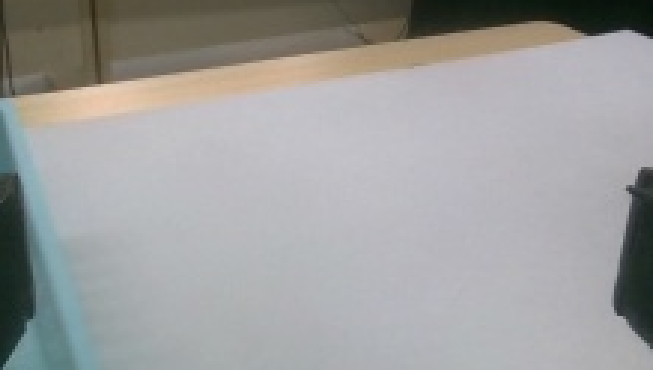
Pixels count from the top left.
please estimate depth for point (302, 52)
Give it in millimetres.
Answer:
1797 millimetres.
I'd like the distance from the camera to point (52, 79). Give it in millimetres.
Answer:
1470 millimetres.
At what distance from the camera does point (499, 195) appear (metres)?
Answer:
0.41 metres.
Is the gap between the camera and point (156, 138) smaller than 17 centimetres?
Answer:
Nope.
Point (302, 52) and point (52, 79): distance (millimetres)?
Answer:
678 millimetres.
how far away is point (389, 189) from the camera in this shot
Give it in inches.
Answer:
16 inches.
